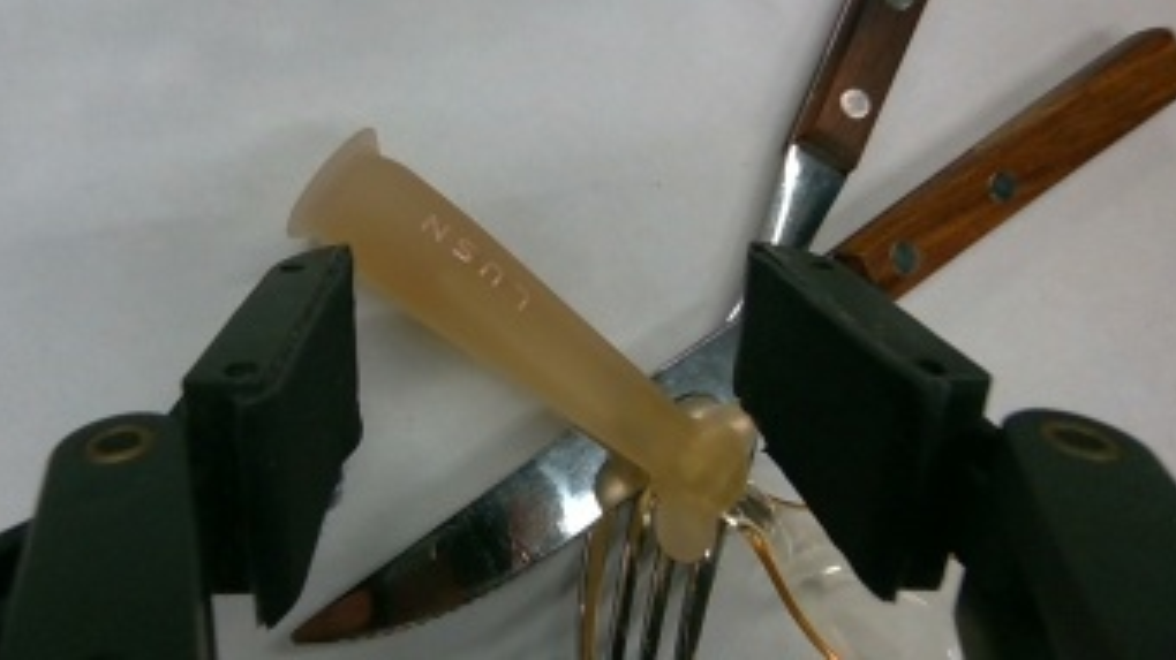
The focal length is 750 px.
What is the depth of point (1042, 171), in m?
0.144
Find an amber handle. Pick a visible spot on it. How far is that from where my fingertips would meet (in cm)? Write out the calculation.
Where the fingertips would meet: at (554, 296), depth ≈ 11.4 cm
Amber handle: at (1136, 81), depth ≈ 15.2 cm
Forward = object depth − fingertip depth = 15.2 − 11.4 = 3.8 cm
Right of the fingertips ≈ 12.2 cm
Down from the fingertips ≈ -4.1 cm
Straight-line distance = √(forward² + right² + down²) = √(3.8² + 12.2² + (-4.1)²) = 13.4 cm
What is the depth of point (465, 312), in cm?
10.0
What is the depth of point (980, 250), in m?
0.149
